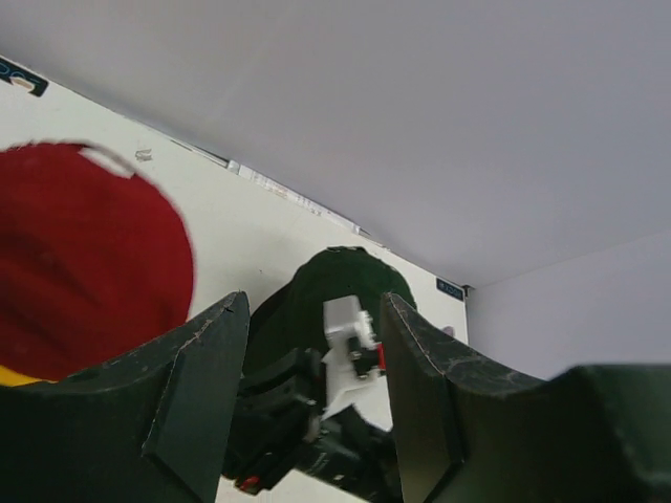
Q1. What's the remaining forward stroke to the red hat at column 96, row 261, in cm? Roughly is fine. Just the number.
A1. 7

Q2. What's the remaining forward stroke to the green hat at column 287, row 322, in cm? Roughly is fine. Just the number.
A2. 19

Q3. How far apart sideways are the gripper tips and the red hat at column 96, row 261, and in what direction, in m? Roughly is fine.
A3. 0.14 to the left

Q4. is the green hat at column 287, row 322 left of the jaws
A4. yep

